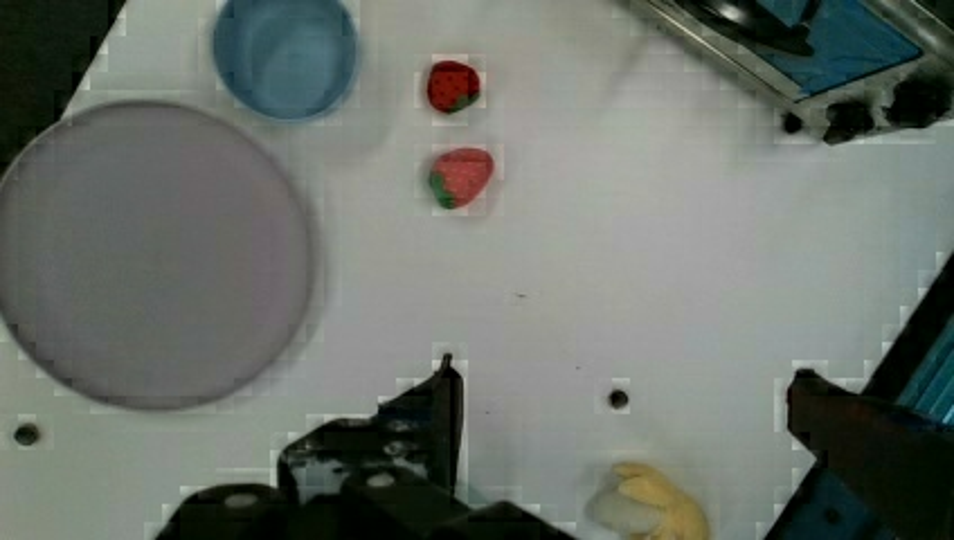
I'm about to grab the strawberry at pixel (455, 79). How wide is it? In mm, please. Approximately 43 millimeters
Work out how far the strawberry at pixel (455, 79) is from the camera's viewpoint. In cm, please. Approximately 57.7 centimeters
